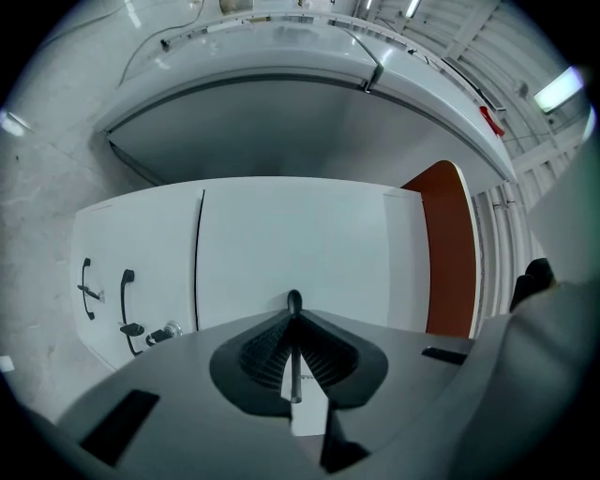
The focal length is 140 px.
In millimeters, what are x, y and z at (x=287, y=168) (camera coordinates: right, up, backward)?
(-41, 238, -446)

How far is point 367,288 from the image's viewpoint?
120mm

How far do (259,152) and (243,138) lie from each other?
0.066 meters

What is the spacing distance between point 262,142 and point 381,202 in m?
0.337

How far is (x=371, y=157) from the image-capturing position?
0.364m

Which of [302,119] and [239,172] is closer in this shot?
[302,119]

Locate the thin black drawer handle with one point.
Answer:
(292, 303)

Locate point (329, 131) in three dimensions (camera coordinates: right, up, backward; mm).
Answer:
(71, 255, -285)

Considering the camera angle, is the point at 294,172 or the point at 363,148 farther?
the point at 294,172

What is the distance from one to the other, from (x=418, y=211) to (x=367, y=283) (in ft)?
0.380

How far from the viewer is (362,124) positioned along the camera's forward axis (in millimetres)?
252

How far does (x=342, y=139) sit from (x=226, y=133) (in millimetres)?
289

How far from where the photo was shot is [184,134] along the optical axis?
249 mm

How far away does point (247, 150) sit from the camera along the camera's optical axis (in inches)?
13.71

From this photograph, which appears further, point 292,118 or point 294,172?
point 294,172

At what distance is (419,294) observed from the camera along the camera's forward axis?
0.418ft

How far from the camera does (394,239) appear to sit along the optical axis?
132 mm

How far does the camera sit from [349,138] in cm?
30.1
